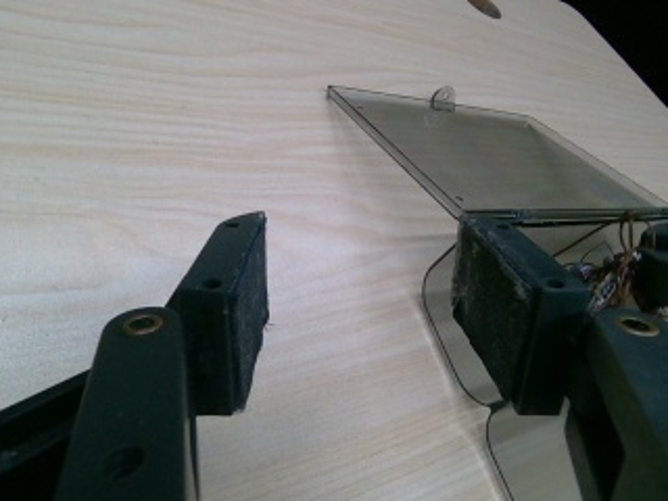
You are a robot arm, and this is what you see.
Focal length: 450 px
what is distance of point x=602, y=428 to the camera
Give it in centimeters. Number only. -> 7.2
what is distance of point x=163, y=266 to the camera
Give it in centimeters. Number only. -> 15.6
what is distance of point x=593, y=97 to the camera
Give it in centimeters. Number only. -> 45.5
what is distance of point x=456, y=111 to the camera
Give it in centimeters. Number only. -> 30.5
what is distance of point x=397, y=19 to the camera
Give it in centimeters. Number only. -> 35.2
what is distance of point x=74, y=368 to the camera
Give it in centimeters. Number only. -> 12.8
